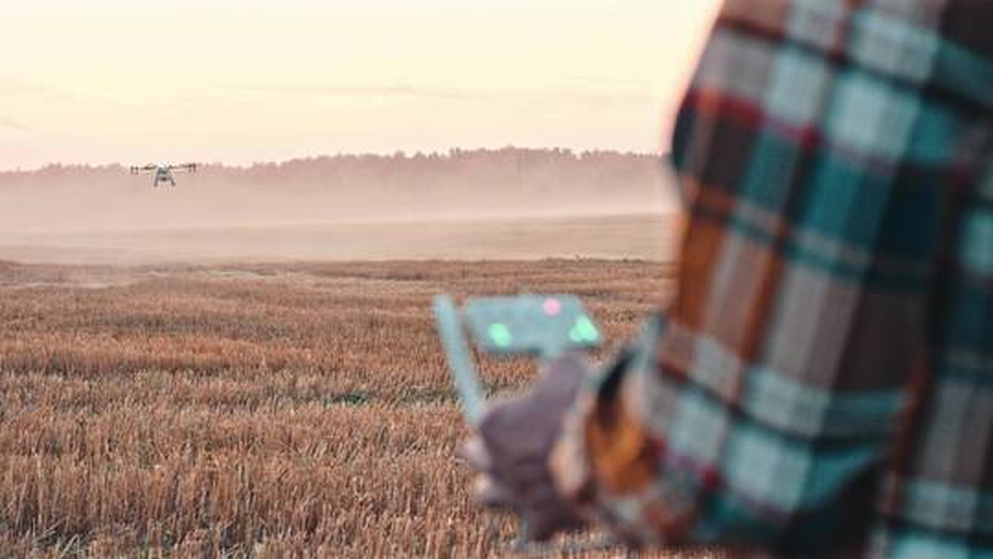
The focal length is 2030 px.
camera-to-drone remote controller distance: 4.9 feet
